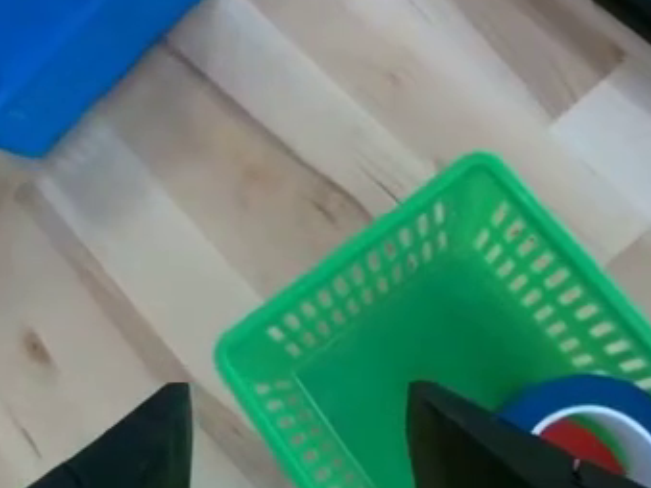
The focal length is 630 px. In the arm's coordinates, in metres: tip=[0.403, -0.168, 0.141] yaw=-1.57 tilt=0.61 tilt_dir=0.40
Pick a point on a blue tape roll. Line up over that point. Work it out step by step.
Blue tape roll: at (598, 429)
Spot straight below the gripper: (377, 427)
Error right in the picture ≈ 0.071 m
Error up in the picture ≈ -0.002 m
Picture right, in the arm's axes = (cos(yaw), sin(yaw)) = (cos(-1.57), sin(-1.57)) = (0.001, -1.000)
Picture up, in the arm's axes = (-sin(yaw), cos(yaw)) = (1.000, 0.001)
Move = error right * picture right + error up * picture up = 0.071 * (0.001, -1.000) + (-0.002) * (1.000, 0.001) = (-0.002, -0.071) m
New position = tip + move = (0.403, -0.168) + (-0.002, -0.071) = (0.401, -0.239) m
Length of the move = sqrt((-0.002)^2 + (-0.071)^2) = 0.071 m
Lined up already (within 0.02 m)? 0.071 >= 0.02, so no
